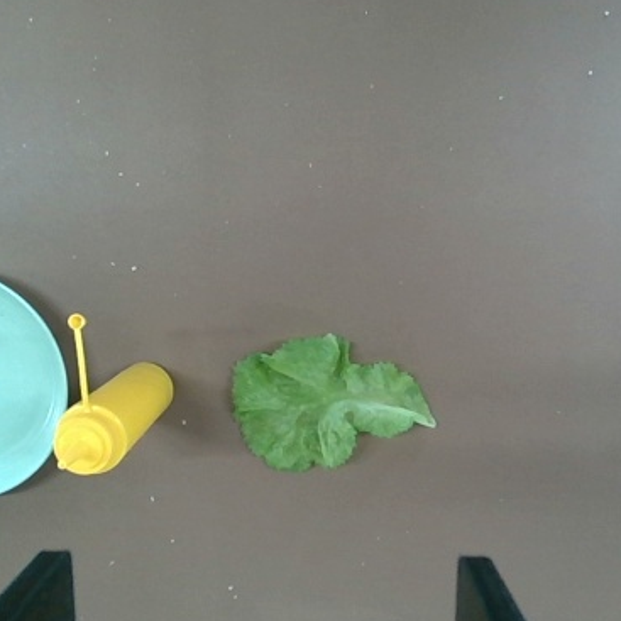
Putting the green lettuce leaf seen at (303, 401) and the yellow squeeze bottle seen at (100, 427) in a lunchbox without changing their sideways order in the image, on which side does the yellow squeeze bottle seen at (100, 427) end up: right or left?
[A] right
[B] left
B
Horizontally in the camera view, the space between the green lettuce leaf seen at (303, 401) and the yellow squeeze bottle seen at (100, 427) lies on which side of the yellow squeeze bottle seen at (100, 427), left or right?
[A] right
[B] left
A
